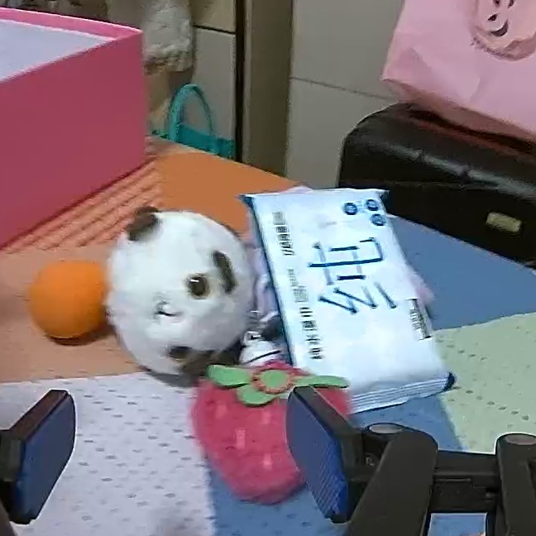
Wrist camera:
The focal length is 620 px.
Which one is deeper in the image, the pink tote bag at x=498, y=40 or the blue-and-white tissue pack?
The pink tote bag.

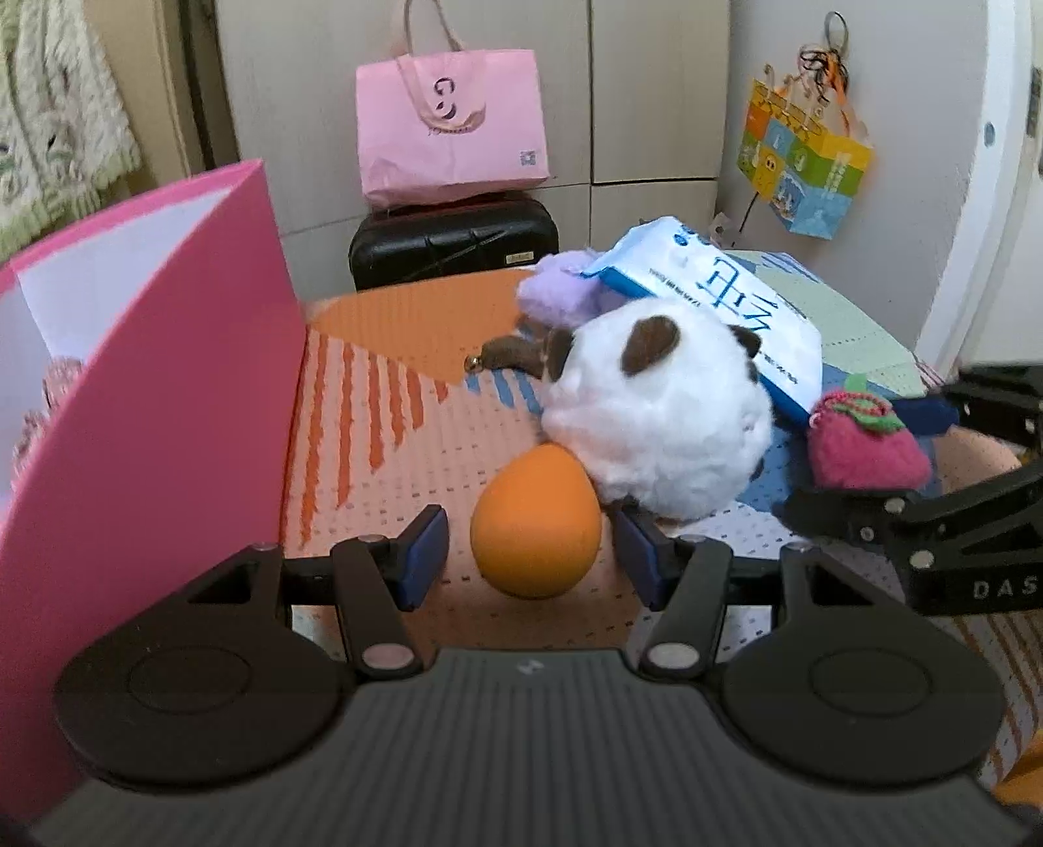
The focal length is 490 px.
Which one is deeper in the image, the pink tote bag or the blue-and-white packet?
The pink tote bag.

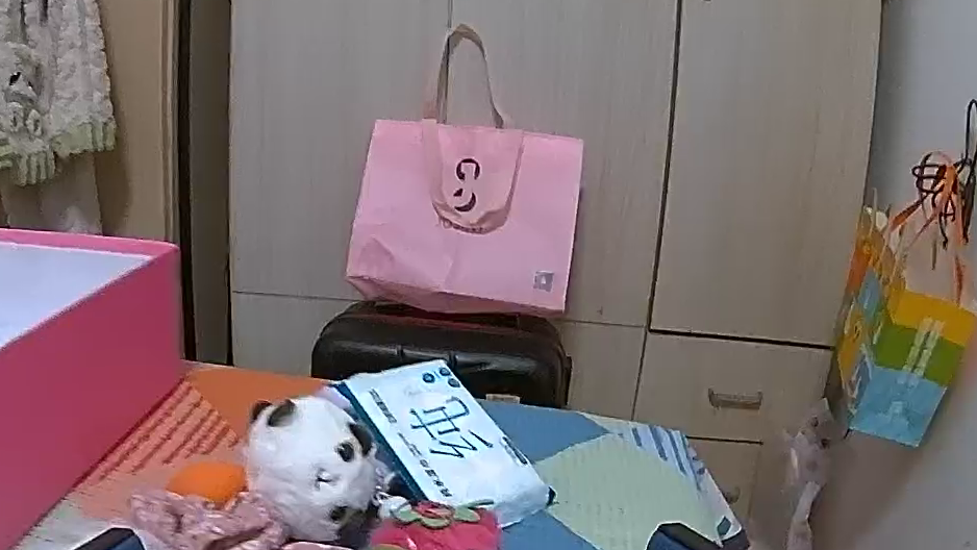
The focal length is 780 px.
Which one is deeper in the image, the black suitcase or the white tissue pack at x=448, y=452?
The black suitcase.

